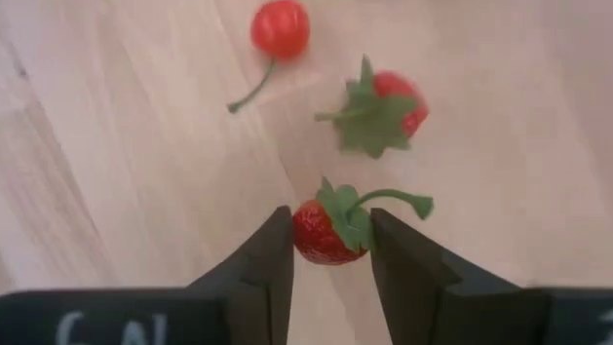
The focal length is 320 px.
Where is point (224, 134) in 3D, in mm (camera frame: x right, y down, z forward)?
(-40, -19, 154)

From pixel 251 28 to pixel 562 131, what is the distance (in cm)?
15.9

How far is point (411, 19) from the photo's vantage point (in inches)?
6.08

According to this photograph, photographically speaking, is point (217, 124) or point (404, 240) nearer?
point (404, 240)

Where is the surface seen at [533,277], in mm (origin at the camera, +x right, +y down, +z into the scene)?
(115, 53, 158)

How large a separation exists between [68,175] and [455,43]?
0.201 meters

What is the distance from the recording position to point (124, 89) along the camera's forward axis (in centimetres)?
15.3

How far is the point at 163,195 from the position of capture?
0.506 feet

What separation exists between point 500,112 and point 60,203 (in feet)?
0.728

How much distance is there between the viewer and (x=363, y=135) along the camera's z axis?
0.143 metres

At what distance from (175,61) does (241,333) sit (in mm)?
146

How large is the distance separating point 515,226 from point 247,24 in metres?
0.167

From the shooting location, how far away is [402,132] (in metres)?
0.132

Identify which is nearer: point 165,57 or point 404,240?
point 404,240

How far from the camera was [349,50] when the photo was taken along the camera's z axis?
0.154 m

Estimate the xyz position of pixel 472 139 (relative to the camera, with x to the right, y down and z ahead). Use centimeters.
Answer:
(8.3, -1.6, 15.6)

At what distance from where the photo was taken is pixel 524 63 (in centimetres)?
15.6

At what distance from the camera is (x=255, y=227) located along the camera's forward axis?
155mm

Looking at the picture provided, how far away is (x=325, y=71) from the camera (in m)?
0.154

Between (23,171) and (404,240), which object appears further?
(23,171)

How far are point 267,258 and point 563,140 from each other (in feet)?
0.553
